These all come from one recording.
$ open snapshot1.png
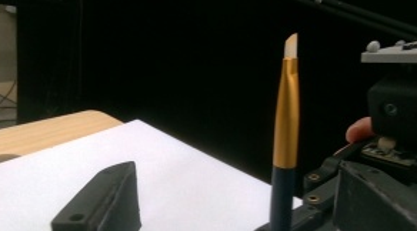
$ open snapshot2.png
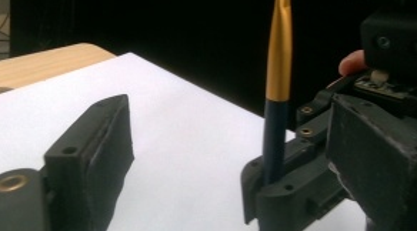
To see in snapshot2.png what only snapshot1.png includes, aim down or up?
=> Up
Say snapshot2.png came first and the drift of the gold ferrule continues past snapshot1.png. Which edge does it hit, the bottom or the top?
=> The bottom
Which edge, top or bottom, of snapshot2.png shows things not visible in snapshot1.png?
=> Bottom
